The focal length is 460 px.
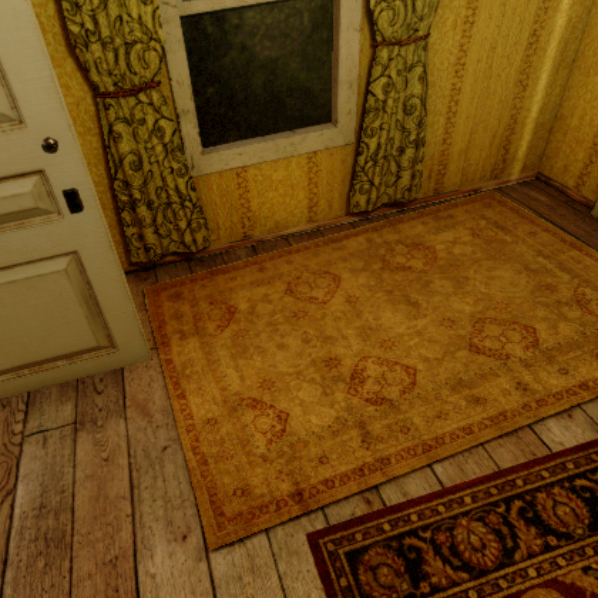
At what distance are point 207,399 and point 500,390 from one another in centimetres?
134

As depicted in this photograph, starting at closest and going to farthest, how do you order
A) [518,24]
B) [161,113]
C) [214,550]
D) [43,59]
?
1. [43,59]
2. [214,550]
3. [161,113]
4. [518,24]

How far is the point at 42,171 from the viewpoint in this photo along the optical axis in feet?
5.19

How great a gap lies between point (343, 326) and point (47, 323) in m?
1.49

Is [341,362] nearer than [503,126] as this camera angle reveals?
Yes

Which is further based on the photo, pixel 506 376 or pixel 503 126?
pixel 503 126

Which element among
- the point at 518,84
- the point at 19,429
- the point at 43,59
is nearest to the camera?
the point at 43,59

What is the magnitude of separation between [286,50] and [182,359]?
5.92 ft

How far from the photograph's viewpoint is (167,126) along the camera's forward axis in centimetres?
235

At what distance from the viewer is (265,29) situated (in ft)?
7.97

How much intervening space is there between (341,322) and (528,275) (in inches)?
45.2

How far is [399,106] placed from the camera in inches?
110

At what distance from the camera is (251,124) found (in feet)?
8.93

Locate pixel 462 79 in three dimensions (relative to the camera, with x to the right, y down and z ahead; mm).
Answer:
(987, -1366, 2945)

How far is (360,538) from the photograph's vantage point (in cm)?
170

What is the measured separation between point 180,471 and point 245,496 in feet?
1.01

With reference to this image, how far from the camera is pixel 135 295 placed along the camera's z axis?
9.09ft

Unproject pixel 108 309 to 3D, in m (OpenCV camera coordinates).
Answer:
(-0.90, 0.05, 2.04)

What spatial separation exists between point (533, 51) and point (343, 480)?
2.83 metres

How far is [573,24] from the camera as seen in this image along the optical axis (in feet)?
9.82

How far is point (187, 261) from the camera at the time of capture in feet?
9.94

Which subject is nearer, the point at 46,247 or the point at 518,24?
the point at 46,247

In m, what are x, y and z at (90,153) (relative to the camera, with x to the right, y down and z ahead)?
(-1.16, -0.81, 2.39)
